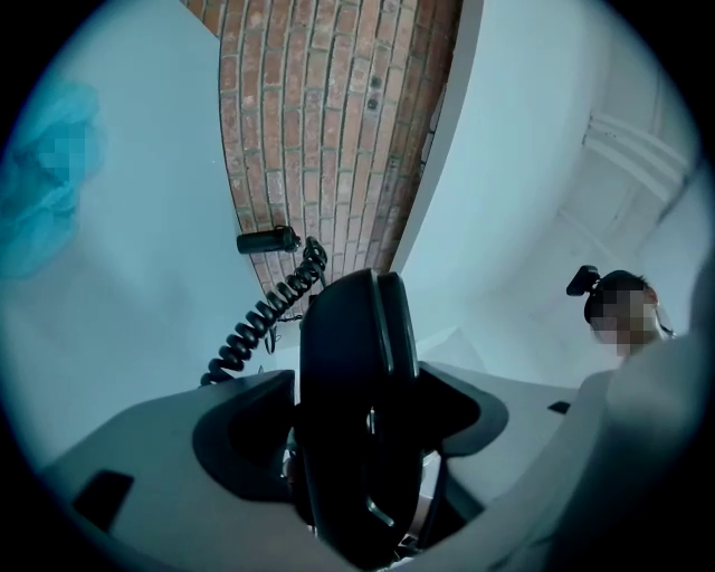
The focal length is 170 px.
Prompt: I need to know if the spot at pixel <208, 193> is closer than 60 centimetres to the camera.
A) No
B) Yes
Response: B

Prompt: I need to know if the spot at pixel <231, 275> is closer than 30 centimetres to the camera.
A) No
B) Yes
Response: A

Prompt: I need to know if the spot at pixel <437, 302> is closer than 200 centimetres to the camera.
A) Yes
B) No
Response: A

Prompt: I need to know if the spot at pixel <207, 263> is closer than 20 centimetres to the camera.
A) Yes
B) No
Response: B

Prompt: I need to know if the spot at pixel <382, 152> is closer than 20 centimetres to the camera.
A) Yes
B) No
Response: B

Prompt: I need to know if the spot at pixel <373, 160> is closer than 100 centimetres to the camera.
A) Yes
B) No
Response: A

